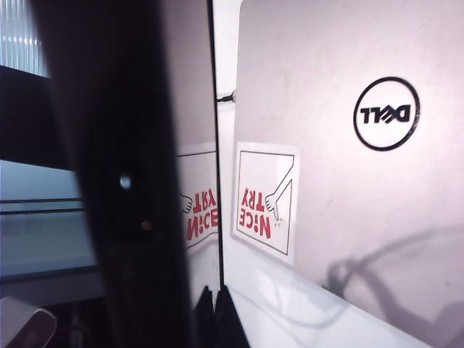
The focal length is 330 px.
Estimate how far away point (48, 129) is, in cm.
124.9
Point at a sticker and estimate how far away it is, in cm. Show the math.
Position in the image: (266, 167)
Edge pixels: (262, 250), (268, 144)
Span in the image = sqrt((268 - 262)**2 + (250 - 144)**2) = 106 px
Actual span ~ 9.0 cm
Depth = focal length * actual span / span in the image = 330 * 9.0 / 106 = 28.0 cm
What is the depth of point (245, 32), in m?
0.302
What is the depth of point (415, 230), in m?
0.166
